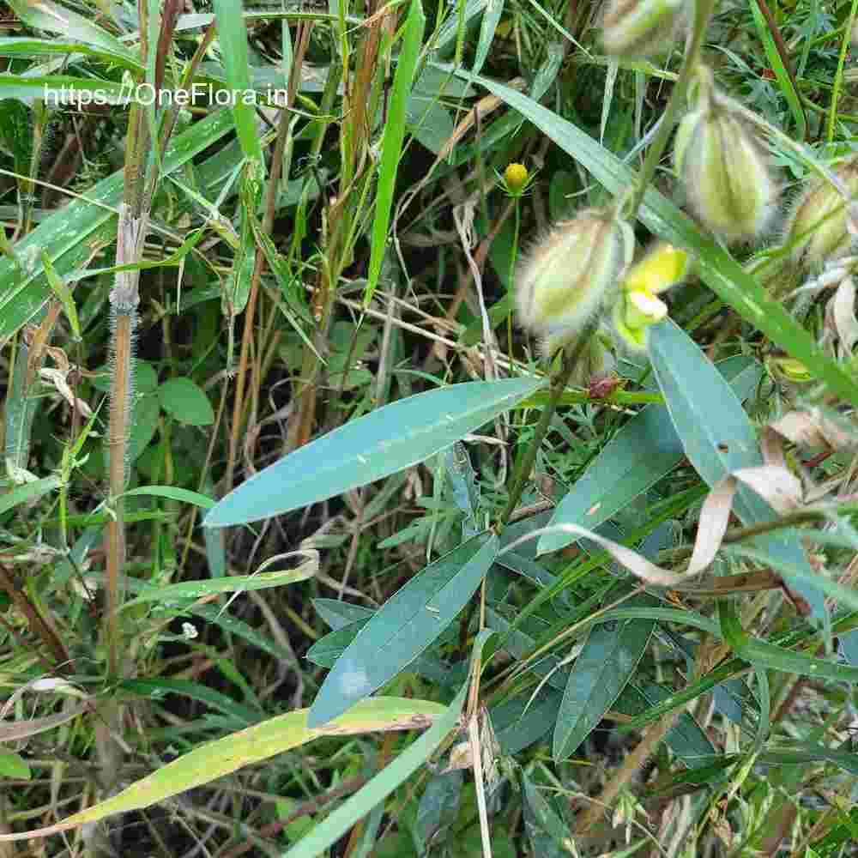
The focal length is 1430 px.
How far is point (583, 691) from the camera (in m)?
0.324
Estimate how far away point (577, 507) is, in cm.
28.3
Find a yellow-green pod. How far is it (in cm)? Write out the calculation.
Location: (572, 274)
Edges: (531, 329), (615, 214)
Size in the image = sqrt((615 - 531)**2 + (329 - 214)**2) = 142 px
True size ~ 2.5 cm
Distance = focal length * true size / size in the image = 1430 * 2.5 / 142 = 25.2 cm
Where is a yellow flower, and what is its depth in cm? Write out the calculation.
Location: (658, 269)
Edges: (623, 288), (687, 254)
Size in the image = sqrt((687 - 623)**2 + (288 - 254)**2) = 72 px
True size ~ 1.3 cm
Distance = focal length * true size / size in the image = 1430 * 1.3 / 72 = 25.8 cm
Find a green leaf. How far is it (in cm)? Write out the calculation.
Location: (278, 742)
Edges: (0, 835), (460, 708)
Size in the image = sqrt((460 - 0)**2 + (835 - 708)**2) = 477 px
True size ~ 10.3 cm
Distance = focal length * true size / size in the image = 1430 * 10.3 / 477 = 30.9 cm
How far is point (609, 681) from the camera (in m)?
0.325
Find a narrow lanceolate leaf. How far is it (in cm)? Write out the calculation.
Location: (368, 448)
Edges: (203, 522), (540, 381)
Size in the image = sqrt((540 - 203)**2 + (522 - 381)**2) = 365 px
True size ~ 7.1 cm
Distance = focal length * true size / size in the image = 1430 * 7.1 / 365 = 27.8 cm
